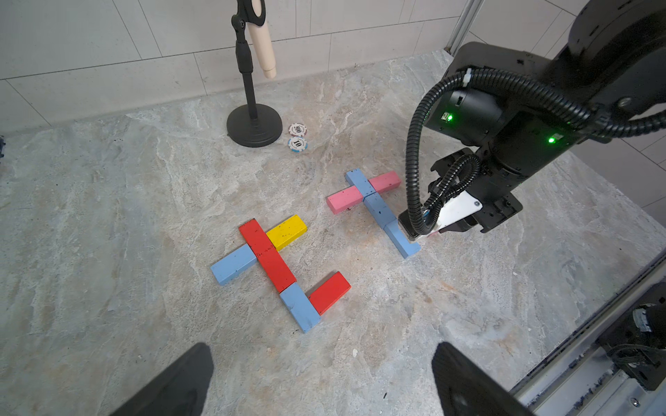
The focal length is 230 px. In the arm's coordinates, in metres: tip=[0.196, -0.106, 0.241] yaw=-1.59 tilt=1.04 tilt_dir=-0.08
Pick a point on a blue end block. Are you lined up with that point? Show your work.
Blue end block: pixel (299, 305)
Spot straight below the gripper: (304, 366)
Error right in the image: about -0.011 m
Error up in the image: about 0.067 m
Image right, in the arm's axes = (cos(yaw), sin(yaw)) = (cos(-1.59), sin(-1.59)) = (-0.019, -1.000)
Image up, in the arm's axes = (-sin(yaw), cos(yaw)) = (1.000, -0.019)
Move = error right * image right + error up * image up = -0.011 * (-0.019, -1.000) + 0.067 * (1.000, -0.019) = (0.067, 0.010) m
New position = tip + move = (0.196, -0.106) + (0.067, 0.010) = (0.263, -0.096) m
Distance to move = sqrt(0.067^2 + 0.010^2) = 0.068 m
Lined up (within 0.02 m)? 0.068 >= 0.02, so no
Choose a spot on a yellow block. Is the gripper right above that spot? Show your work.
Yellow block: pixel (292, 228)
Spot straight below the gripper: (304, 366)
Error right in the image: about -0.028 m
Error up in the image: about 0.176 m
Image right, in the arm's axes = (cos(yaw), sin(yaw)) = (cos(-1.59), sin(-1.59)) = (-0.019, -1.000)
Image up, in the arm's axes = (-sin(yaw), cos(yaw)) = (1.000, -0.019)
Move = error right * image right + error up * image up = -0.028 * (-0.019, -1.000) + 0.176 * (1.000, -0.019) = (0.177, 0.025) m
New position = tip + move = (0.196, -0.106) + (0.177, 0.025) = (0.373, -0.081) m
Distance to move = sqrt(0.177^2 + 0.025^2) = 0.179 m
Lined up (within 0.02 m)? 0.179 >= 0.02, so no
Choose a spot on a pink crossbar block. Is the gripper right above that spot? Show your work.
Pink crossbar block: pixel (385, 182)
Spot straight below the gripper: (304, 366)
Error right in the image: about 0.140 m
Error up in the image: about 0.281 m
Image right, in the arm's axes = (cos(yaw), sin(yaw)) = (cos(-1.59), sin(-1.59)) = (-0.019, -1.000)
Image up, in the arm's axes = (-sin(yaw), cos(yaw)) = (1.000, -0.019)
Move = error right * image right + error up * image up = 0.140 * (-0.019, -1.000) + 0.281 * (1.000, -0.019) = (0.278, -0.145) m
New position = tip + move = (0.196, -0.106) + (0.278, -0.145) = (0.474, -0.251) m
Distance to move = sqrt(0.278^2 + (-0.145)^2) = 0.314 m
Lined up (within 0.02 m)? 0.314 >= 0.02, so no
